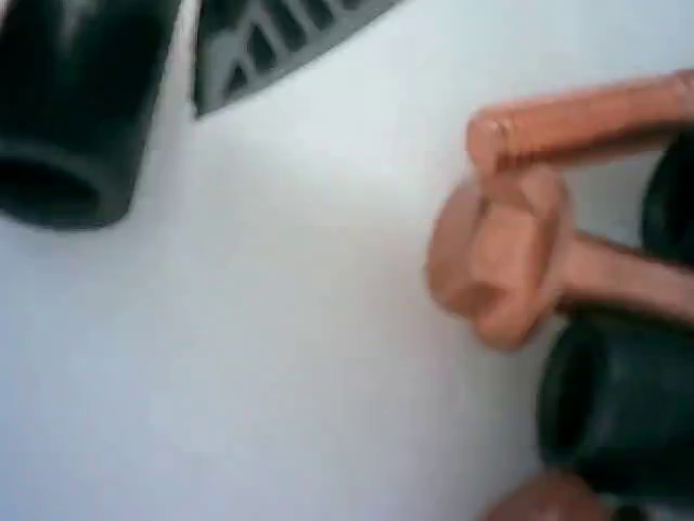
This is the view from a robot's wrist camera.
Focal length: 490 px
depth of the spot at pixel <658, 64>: 127 mm
